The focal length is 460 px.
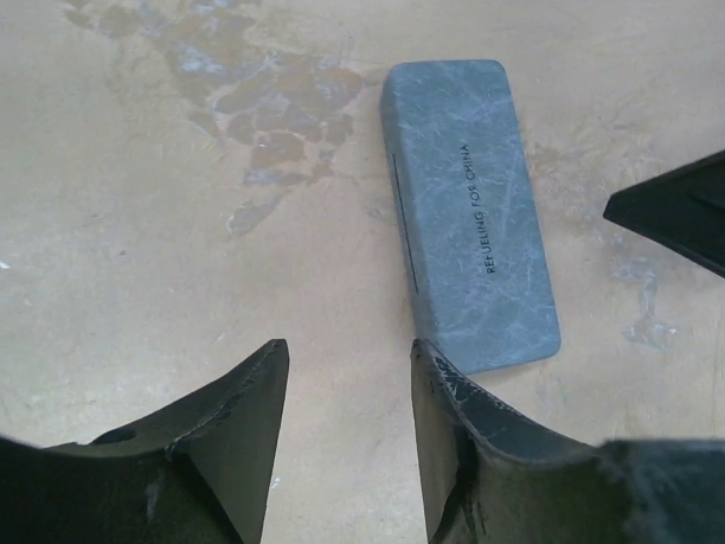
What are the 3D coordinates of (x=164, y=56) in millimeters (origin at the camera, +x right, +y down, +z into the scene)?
(-106, -115, 246)

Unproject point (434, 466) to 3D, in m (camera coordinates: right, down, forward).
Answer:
(0.016, 0.043, 0.102)

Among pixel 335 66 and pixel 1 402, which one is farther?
pixel 335 66

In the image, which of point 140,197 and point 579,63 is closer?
point 140,197

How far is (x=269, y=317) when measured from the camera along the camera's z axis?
0.24m

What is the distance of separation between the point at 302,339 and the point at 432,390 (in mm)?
142

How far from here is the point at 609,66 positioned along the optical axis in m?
0.30

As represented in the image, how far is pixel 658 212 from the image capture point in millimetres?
192

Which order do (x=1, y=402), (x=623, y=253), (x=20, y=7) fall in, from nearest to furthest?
(x=1, y=402) < (x=20, y=7) < (x=623, y=253)

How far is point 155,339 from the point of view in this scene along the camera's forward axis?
22.7cm

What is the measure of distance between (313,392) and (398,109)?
0.490 ft

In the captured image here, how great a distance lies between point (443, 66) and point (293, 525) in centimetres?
24.3

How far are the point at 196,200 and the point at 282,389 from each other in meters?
0.14

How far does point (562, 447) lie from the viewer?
0.07m

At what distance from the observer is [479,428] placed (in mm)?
82

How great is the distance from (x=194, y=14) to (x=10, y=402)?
21.5 cm

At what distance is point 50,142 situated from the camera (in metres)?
0.23

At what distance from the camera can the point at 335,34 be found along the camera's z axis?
0.27 meters

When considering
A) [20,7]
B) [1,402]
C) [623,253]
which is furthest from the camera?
[623,253]

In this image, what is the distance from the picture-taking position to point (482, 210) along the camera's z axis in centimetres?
22.9

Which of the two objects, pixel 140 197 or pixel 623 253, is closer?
pixel 140 197

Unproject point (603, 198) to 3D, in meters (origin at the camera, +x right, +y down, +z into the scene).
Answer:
(0.151, -0.046, 0.283)

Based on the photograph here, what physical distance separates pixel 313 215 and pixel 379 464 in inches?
5.31
